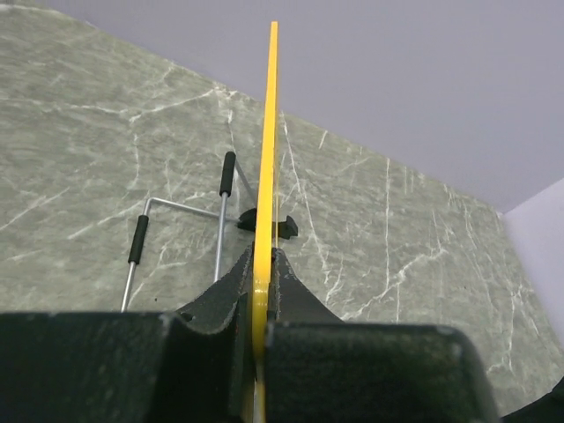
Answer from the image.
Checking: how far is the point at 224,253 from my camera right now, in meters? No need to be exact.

0.38 m

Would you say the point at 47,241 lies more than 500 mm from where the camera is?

no

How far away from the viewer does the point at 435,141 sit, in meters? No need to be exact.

0.66 m

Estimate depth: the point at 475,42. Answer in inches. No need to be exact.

20 in

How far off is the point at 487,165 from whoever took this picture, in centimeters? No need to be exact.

71 cm

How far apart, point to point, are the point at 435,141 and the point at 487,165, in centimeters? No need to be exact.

15 cm

